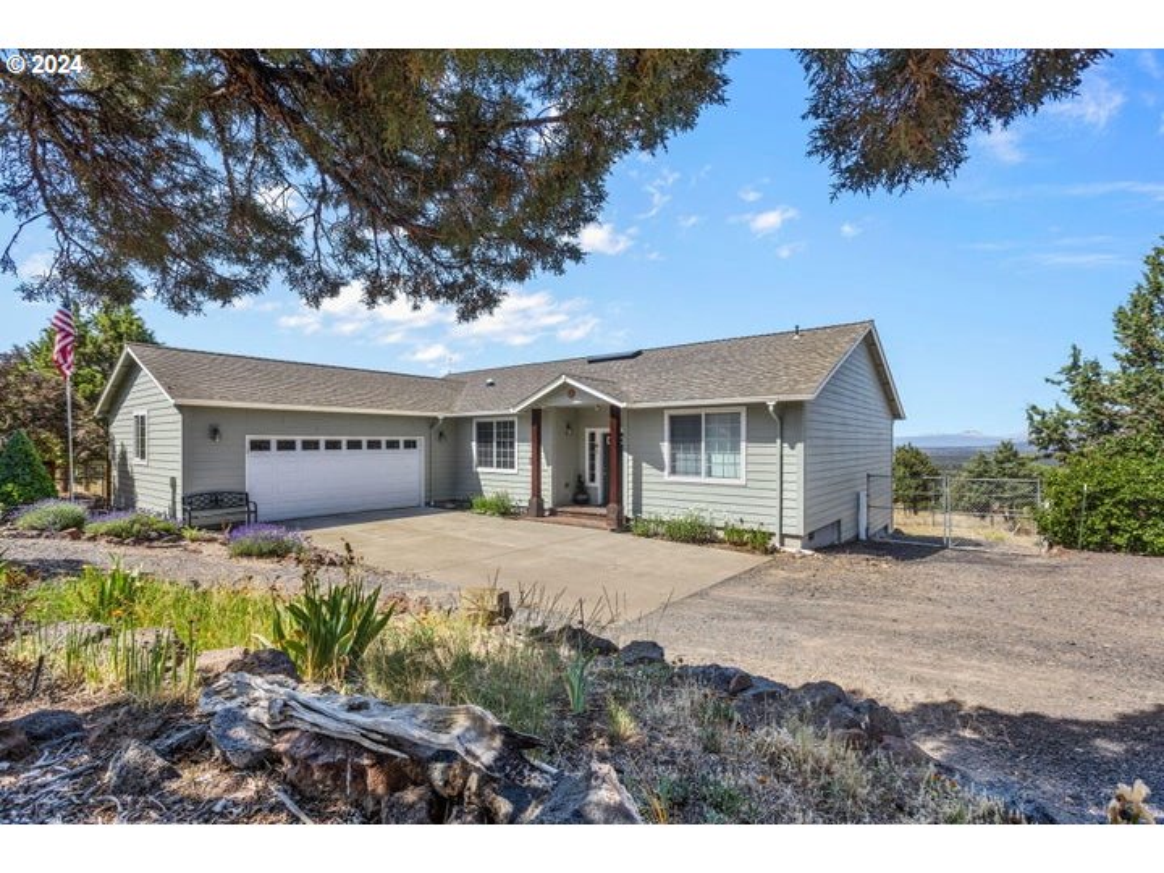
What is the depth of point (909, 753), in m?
2.664
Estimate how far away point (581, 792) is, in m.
1.863
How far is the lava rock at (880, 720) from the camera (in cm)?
300.0
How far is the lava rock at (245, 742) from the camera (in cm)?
219.3
